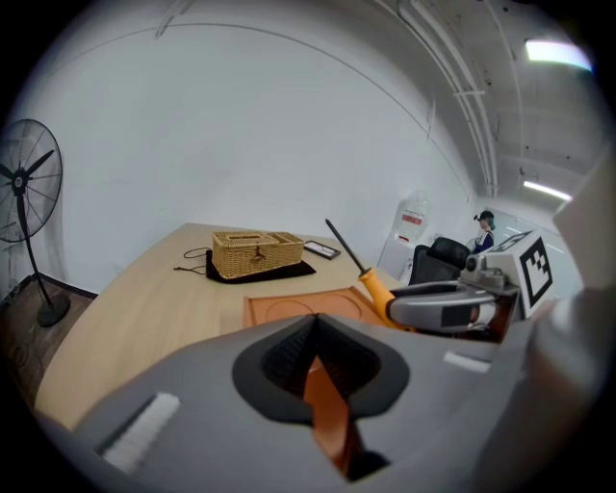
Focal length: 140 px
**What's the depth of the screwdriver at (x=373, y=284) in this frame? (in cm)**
Approx. 14.1 cm

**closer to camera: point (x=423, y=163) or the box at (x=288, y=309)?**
The box at (x=288, y=309)

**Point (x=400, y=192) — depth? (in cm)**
Approx. 122.2 cm

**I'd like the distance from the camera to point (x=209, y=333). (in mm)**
Approx. 203 mm

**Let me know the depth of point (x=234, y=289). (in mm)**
Approx. 334 mm

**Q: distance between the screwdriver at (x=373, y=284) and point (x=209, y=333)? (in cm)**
Approx. 27.9 cm

